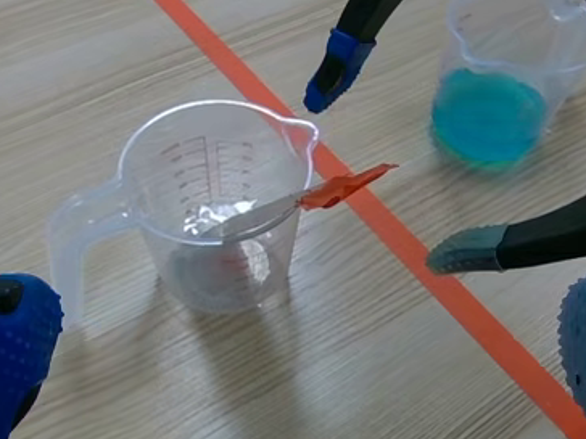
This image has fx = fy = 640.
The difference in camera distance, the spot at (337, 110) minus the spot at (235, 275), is 155 mm.
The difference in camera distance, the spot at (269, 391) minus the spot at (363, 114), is -140 mm.
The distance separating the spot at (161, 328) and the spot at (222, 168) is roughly 98 mm.
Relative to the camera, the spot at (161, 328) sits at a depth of 348 mm.
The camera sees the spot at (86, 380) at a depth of 325 mm.
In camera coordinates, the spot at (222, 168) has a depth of 364 mm.
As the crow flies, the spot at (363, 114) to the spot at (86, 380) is 269 mm.
